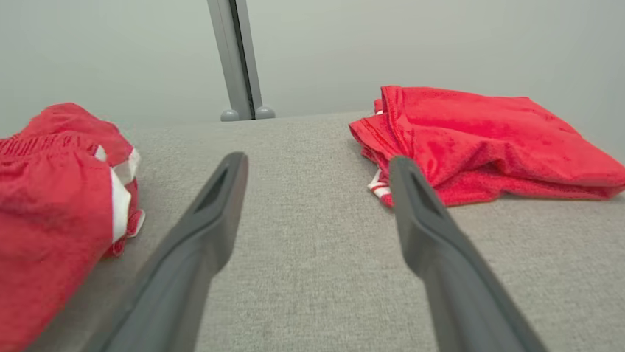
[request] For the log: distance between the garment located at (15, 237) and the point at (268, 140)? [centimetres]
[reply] 23.7
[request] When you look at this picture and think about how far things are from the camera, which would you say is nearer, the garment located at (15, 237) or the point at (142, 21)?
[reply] garment located at (15, 237)
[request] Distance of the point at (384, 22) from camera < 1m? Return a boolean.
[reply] true
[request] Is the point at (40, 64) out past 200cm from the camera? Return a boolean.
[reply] false
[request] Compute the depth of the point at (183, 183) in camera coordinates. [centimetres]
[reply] 32.3
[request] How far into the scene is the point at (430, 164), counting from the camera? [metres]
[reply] 0.281
